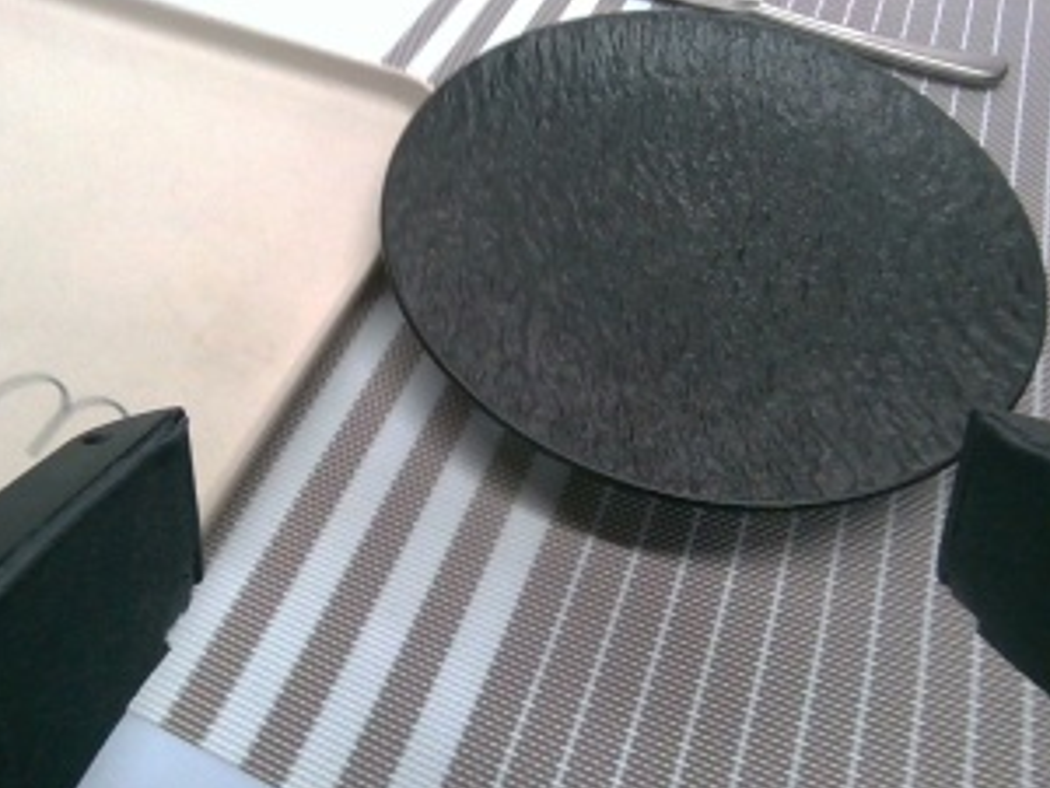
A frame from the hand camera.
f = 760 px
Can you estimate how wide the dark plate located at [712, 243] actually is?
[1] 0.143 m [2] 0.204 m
2
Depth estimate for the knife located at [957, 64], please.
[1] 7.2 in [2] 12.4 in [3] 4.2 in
2
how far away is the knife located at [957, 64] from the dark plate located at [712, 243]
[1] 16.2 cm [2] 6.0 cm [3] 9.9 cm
1
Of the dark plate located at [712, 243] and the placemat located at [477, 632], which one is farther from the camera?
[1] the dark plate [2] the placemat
1
